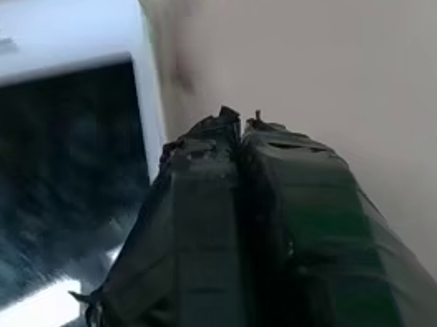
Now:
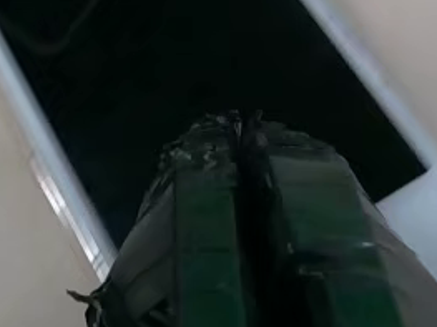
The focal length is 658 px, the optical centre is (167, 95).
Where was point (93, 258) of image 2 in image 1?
out of view
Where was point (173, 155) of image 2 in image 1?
on the gripper
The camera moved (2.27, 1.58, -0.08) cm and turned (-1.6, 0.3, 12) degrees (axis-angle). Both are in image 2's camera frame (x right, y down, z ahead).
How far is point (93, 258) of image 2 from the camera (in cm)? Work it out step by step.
Same point in image 1: out of view, so can't triangulate
Depth by eye: about 10.8 cm
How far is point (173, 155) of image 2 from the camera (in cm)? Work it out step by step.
Same point in image 1: it moves with the camera, so can't triangulate
Depth by eye: about 8.1 cm
